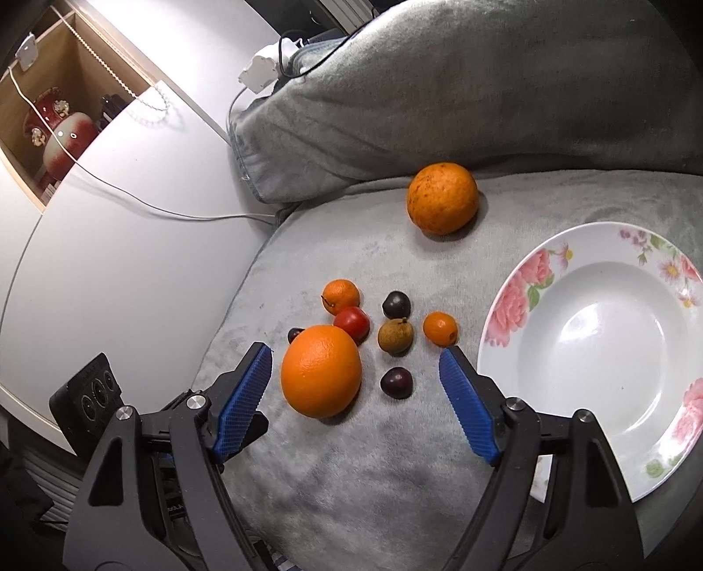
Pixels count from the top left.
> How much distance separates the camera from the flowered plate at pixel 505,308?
15.1 centimetres
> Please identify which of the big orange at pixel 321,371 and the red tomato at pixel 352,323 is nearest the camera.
the big orange
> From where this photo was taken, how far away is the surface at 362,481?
15.5 centimetres
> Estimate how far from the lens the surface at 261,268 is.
44.1 centimetres
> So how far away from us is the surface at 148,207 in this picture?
33.2 centimetres
